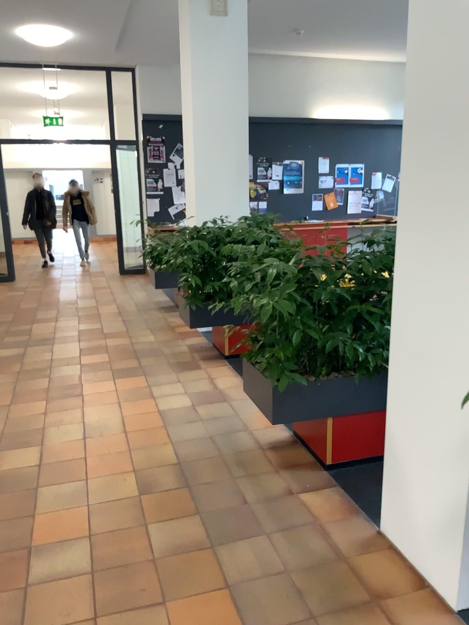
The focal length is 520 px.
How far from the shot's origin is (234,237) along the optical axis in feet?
10.2

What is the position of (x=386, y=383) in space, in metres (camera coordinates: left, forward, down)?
(-0.68, 2.31, 0.34)

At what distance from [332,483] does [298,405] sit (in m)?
0.45

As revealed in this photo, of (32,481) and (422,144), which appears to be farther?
(32,481)

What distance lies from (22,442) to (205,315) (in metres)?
2.00

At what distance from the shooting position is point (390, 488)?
2215 millimetres

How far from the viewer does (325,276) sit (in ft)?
8.86

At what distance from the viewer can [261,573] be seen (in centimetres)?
207

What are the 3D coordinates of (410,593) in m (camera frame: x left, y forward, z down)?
(-0.67, 1.97, 1.09)

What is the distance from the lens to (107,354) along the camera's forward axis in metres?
4.75

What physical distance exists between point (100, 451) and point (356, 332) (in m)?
1.63

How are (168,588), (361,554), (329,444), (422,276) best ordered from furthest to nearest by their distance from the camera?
1. (329,444)
2. (361,554)
3. (168,588)
4. (422,276)

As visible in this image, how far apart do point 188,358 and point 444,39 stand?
3413 millimetres

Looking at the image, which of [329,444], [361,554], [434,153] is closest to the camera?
[434,153]

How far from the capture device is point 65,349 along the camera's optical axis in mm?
4910

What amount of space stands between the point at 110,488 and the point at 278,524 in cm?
90

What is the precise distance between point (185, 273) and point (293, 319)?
2204mm

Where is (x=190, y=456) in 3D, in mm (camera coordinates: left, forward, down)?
(247, 2998, 869)

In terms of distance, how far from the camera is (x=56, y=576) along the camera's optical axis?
2.08 meters

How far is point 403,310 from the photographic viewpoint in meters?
2.01

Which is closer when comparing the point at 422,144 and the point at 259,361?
the point at 422,144

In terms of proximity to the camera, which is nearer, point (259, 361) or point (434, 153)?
point (434, 153)

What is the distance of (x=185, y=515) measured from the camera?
2457 mm
